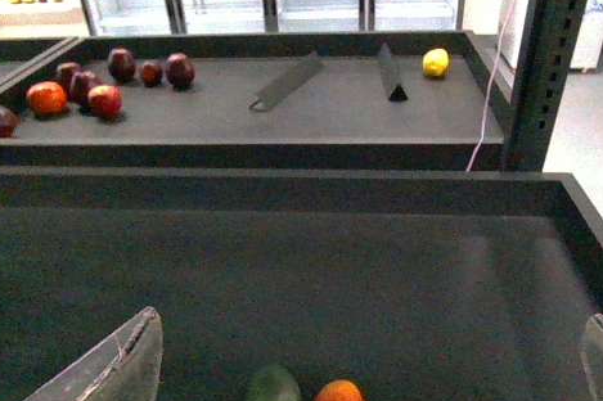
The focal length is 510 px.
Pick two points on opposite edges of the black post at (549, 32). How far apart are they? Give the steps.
Actual size ≈ 7.3 cm
Edge pixels: (524, 26), (576, 40)
Size in pixels = √((576 − 524)² + (40 − 26)²) = 54 px
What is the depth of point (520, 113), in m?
0.790
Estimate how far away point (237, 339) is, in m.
0.614
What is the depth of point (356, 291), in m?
0.685
